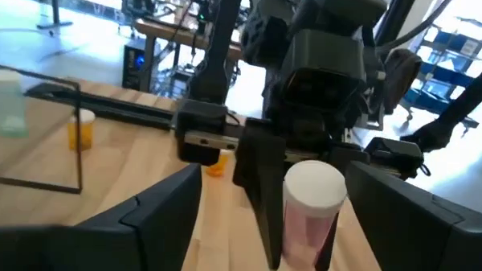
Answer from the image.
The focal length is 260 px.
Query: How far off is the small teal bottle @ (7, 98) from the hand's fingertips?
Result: Around 275 millimeters
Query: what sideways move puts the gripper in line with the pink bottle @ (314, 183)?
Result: 17 millimeters to the right
